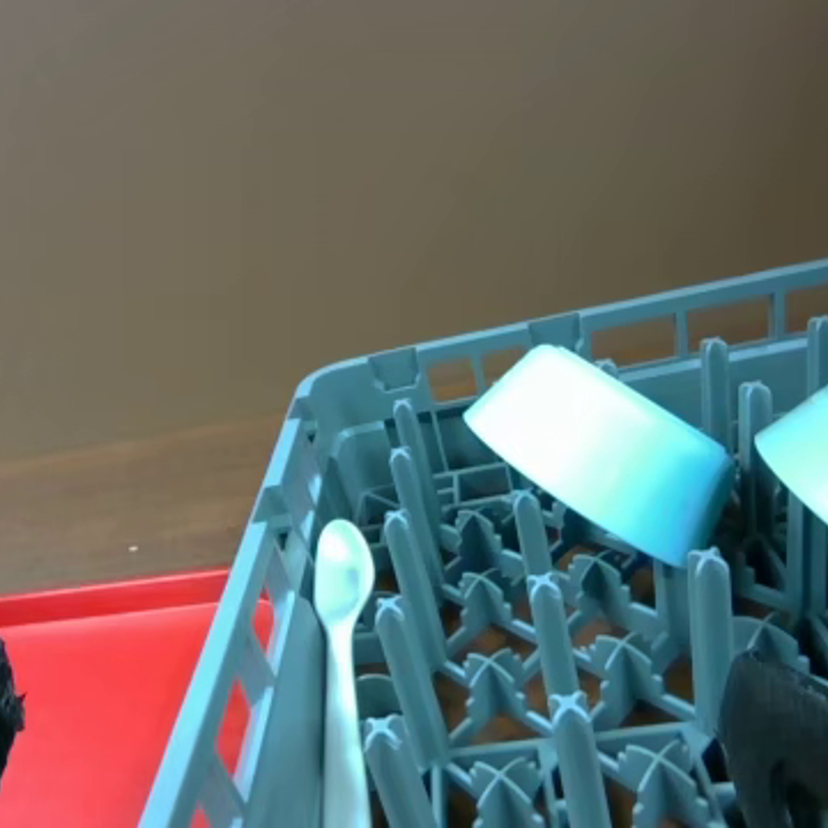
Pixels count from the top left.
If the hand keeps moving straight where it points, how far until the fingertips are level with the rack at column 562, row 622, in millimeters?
136 mm or so.

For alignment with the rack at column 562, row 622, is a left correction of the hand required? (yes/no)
no

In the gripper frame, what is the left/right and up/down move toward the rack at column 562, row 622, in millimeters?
You'd move 67 mm right and 105 mm down.

